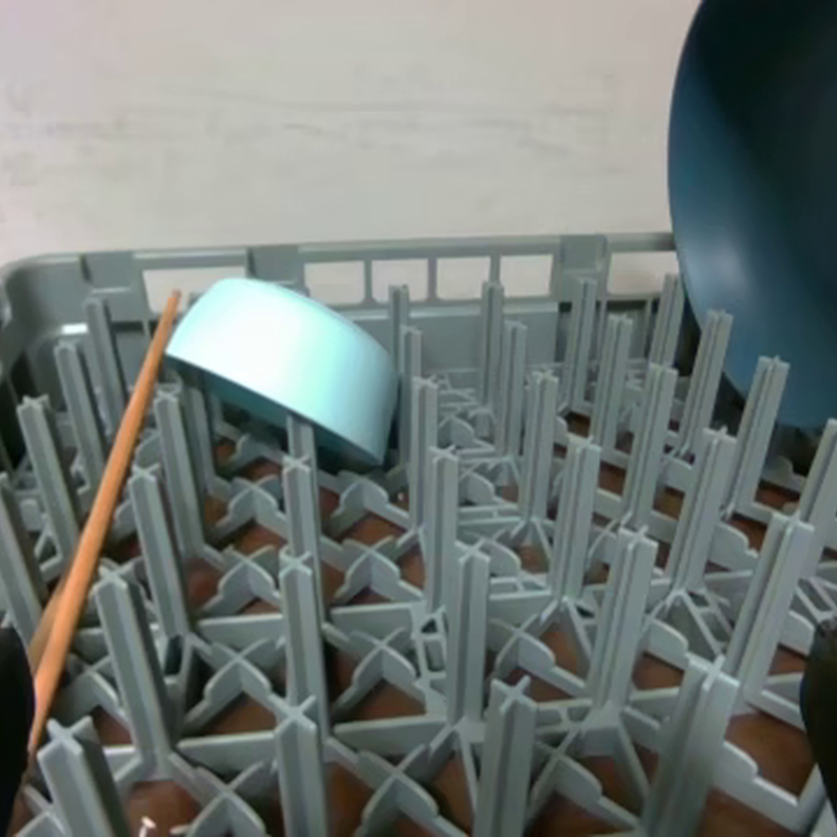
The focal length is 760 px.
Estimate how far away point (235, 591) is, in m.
0.319
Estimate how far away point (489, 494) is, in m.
0.375
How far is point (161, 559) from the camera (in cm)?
27.7
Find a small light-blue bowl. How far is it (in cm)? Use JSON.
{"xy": [284, 359], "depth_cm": 30.8}
